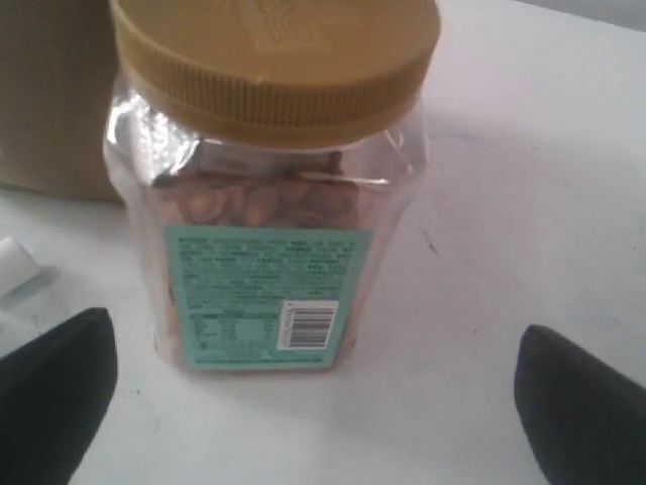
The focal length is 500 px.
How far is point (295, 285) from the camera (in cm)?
16.5
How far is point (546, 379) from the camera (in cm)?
10.7
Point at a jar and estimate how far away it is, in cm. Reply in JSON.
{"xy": [249, 263], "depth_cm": 15.4}
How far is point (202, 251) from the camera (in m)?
0.149
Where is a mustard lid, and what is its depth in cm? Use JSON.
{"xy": [265, 73], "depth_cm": 11.5}
